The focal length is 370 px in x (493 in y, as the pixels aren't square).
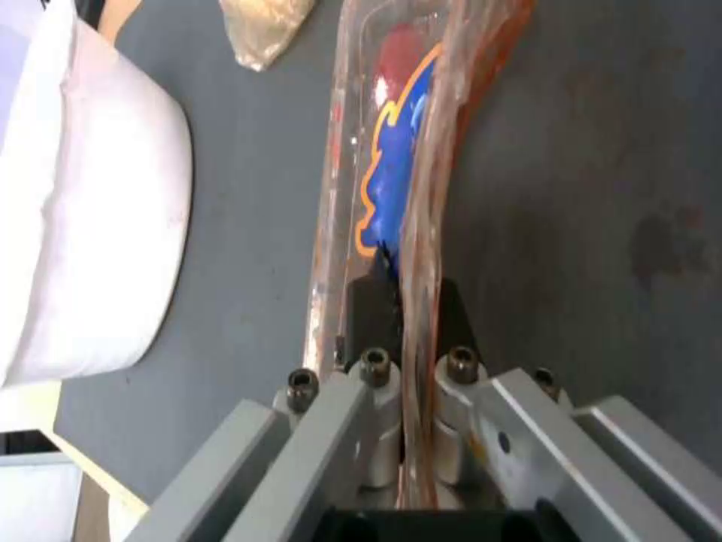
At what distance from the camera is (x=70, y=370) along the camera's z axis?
262 mm

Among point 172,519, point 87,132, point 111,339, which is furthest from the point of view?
point 111,339

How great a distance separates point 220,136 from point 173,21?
16.4 cm

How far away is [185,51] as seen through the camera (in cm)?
33.5

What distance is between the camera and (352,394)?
3.19 inches

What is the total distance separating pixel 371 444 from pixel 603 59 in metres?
0.122

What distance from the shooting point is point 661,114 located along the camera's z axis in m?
0.111

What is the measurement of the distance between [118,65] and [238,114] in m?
0.087

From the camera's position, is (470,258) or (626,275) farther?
(470,258)

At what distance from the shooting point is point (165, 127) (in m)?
0.272

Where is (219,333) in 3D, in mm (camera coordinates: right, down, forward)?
(-95, 32, 244)

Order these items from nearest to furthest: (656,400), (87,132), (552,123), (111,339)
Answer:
1. (656,400)
2. (552,123)
3. (87,132)
4. (111,339)

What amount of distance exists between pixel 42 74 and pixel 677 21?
43.3 cm

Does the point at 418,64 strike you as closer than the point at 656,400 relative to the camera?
No

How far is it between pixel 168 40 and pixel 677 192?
0.416 meters

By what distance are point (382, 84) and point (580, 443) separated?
0.397 ft

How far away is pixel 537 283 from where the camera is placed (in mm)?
127

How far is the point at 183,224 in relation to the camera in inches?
10.75

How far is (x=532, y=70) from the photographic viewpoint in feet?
0.451

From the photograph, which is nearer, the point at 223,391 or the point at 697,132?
the point at 697,132

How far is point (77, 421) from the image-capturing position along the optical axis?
15.44 inches

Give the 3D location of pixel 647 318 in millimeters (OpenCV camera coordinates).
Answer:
(86, 11, 107)

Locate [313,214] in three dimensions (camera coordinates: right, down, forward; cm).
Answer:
(-2.6, -2.2, 20.1)
